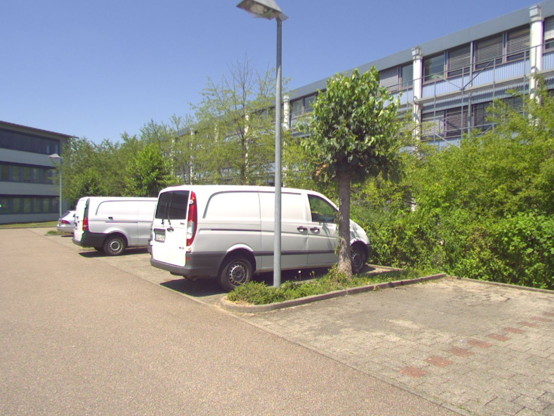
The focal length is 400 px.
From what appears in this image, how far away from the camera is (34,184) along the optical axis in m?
43.7

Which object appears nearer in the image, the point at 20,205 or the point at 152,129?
the point at 152,129

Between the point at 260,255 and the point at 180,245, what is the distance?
143 centimetres

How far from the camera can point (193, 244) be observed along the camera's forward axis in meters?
6.45

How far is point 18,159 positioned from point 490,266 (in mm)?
46171

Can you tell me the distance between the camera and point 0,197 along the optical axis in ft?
131

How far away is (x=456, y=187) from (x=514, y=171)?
1666 millimetres

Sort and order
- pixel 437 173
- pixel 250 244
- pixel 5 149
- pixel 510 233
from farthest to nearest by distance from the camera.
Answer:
pixel 5 149
pixel 437 173
pixel 510 233
pixel 250 244

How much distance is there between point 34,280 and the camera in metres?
8.64

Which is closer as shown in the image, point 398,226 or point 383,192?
point 398,226

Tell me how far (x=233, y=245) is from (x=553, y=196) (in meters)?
6.05

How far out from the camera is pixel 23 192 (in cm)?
4235

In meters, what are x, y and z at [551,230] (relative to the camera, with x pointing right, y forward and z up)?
(4.93, 7.08, -0.39)

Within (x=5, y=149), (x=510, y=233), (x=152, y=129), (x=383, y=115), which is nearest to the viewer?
(x=383, y=115)

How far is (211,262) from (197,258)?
0.94 ft

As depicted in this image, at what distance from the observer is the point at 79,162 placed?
37533mm

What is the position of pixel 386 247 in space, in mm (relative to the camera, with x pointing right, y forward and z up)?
(2712, 9823, -960)

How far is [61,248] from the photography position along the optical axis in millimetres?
16248

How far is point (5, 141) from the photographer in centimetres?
4041

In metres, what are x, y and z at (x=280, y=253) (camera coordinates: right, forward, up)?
(0.06, 6.22, -0.69)

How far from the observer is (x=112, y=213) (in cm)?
1281

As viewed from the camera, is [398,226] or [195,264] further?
[398,226]

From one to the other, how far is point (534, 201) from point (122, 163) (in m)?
31.7
